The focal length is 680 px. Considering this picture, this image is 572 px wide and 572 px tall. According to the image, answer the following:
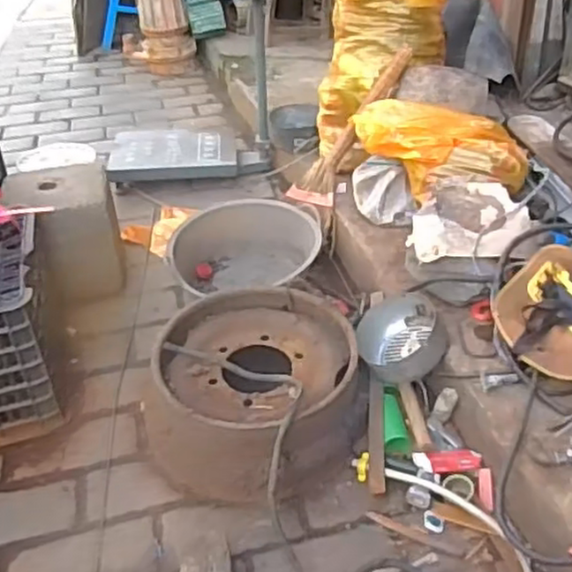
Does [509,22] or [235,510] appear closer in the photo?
[235,510]

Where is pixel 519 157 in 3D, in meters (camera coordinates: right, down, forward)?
(0.564, -0.311, 1.594)

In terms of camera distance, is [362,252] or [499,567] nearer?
[499,567]

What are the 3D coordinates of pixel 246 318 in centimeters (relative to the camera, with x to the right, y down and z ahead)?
(-8.5, 6.6, 153.2)

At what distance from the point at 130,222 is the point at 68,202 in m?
0.42

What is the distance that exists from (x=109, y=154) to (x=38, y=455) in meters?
1.25

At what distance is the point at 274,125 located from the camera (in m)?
2.22

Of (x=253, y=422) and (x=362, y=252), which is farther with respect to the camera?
(x=362, y=252)

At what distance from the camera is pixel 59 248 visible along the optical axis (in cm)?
164.4

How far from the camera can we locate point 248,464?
125.0cm

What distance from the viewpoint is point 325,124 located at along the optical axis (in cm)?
199.3

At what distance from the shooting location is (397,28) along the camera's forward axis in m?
1.77

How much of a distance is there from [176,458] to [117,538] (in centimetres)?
16.2

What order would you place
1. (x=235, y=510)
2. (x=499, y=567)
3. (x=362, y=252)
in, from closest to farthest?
(x=499, y=567) < (x=235, y=510) < (x=362, y=252)

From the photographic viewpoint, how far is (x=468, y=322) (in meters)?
1.41

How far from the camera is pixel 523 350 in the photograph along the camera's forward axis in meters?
1.21

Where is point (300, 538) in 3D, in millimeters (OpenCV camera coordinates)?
(28, 427, 1234)

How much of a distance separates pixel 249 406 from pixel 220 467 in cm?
11.9

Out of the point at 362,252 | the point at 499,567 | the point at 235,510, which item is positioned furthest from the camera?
the point at 362,252

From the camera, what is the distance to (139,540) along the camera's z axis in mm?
1253

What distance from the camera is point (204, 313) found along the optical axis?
154.0 cm

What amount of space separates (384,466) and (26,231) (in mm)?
857

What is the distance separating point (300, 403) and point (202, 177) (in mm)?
1255
